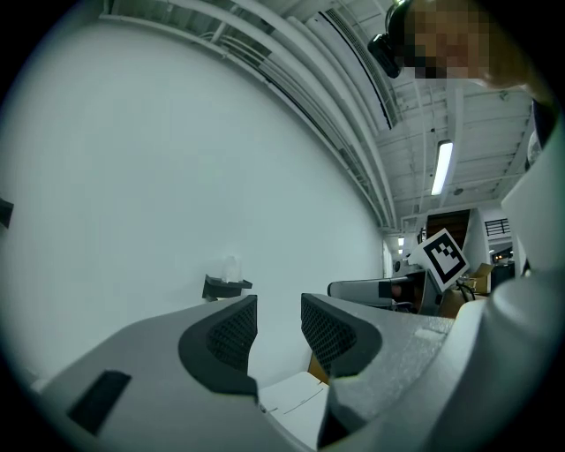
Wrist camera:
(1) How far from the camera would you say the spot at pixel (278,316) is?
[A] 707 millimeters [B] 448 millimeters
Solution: [A]
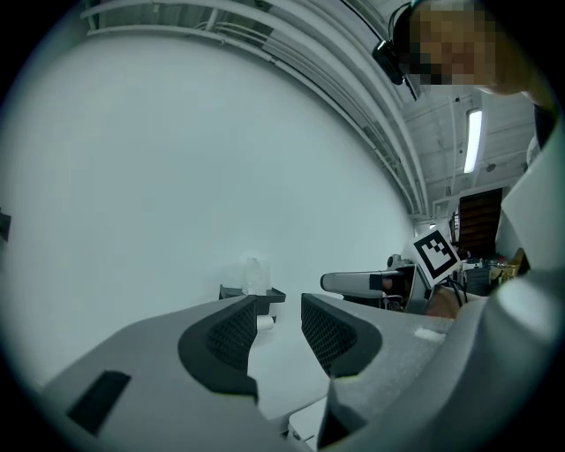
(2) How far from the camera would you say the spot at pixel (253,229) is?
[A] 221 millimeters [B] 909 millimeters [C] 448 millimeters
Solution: [C]
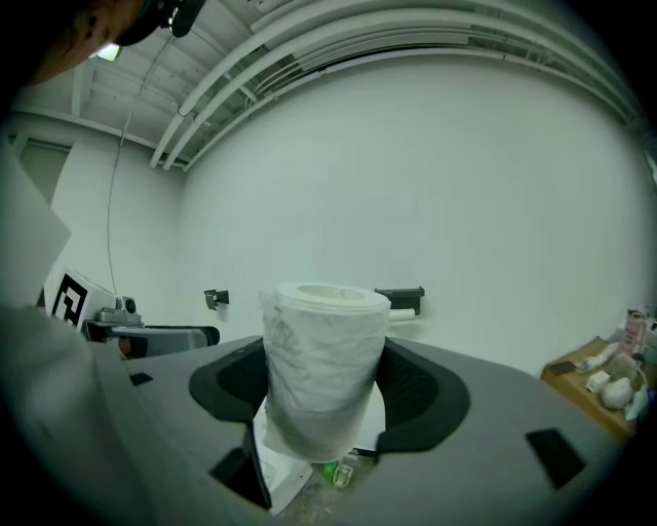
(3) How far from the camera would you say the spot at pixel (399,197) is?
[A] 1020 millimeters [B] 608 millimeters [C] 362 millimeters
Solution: [B]
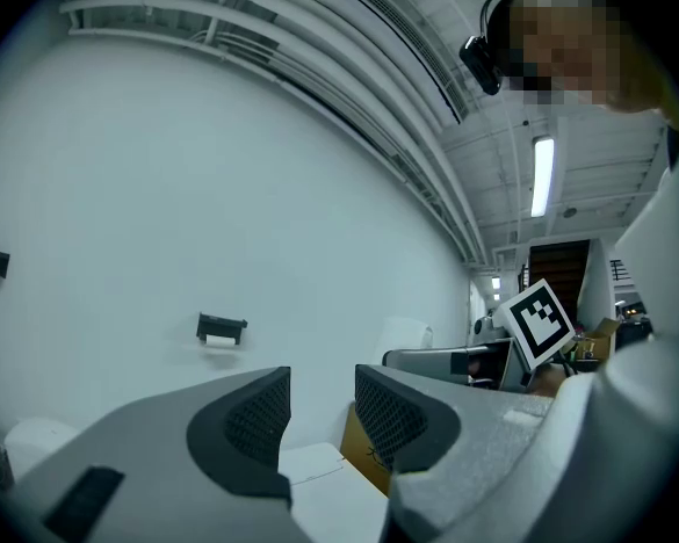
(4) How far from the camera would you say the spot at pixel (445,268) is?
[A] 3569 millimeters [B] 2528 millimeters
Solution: [B]
